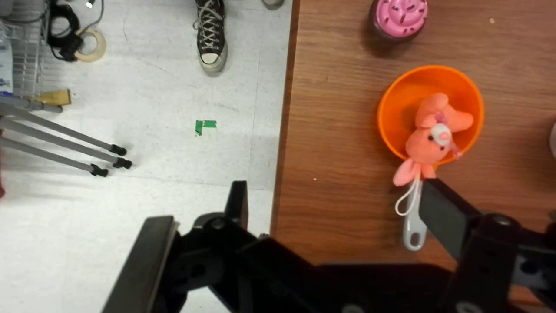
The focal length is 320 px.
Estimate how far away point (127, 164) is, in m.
1.057
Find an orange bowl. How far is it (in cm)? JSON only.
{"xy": [404, 102], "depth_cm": 31.1}
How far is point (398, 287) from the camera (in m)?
0.086
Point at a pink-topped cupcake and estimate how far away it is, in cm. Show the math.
Pixel: (400, 17)
Endpoints: (372, 19), (425, 19)
Apparent size = 425 - 372 = 53 px
Real size: about 4.4 cm
Depth = focal length * real size / apparent size = 320 * 4.4 / 53 = 26.6 cm
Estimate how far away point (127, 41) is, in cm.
109.8
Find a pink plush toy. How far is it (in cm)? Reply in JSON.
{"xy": [421, 145], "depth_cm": 27.4}
